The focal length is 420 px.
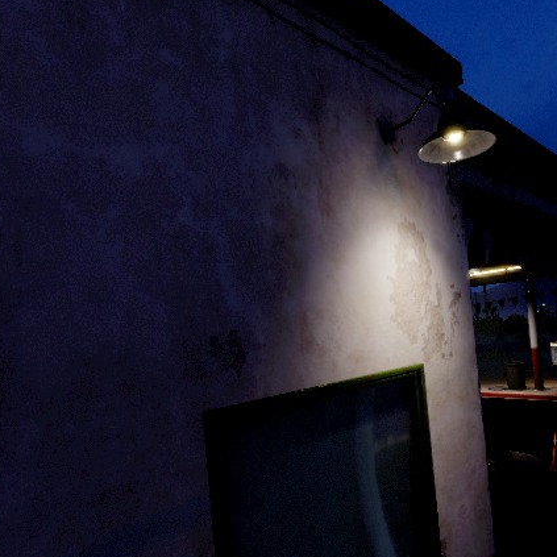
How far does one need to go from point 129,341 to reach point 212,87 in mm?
1270

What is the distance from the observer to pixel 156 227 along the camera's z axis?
1877mm

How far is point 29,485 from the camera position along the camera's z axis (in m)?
1.45

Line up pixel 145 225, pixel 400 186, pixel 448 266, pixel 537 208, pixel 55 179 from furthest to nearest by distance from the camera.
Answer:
pixel 537 208, pixel 448 266, pixel 400 186, pixel 145 225, pixel 55 179

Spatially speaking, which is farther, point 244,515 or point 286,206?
point 286,206

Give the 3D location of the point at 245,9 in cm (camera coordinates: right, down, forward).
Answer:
(-15, -138, 238)

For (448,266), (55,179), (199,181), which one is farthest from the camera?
(448,266)

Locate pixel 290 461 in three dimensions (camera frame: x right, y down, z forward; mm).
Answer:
(70, 977, 2158)

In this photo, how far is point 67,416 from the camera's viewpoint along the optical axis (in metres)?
1.55

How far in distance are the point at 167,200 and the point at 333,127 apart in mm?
1268

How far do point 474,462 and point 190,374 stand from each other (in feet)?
8.77

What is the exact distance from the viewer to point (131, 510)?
1.61m

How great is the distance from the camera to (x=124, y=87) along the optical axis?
1900 mm

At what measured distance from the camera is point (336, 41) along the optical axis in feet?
9.27

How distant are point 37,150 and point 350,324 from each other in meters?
1.71

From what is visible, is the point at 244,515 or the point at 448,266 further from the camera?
the point at 448,266

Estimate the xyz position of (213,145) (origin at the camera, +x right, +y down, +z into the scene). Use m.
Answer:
(-0.29, -0.62, 2.12)

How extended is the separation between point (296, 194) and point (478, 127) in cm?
112

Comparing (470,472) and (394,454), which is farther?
(470,472)

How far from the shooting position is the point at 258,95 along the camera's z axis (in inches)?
92.5

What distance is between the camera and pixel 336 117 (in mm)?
2718

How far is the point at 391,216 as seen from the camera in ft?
9.66

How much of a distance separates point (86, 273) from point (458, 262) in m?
2.87
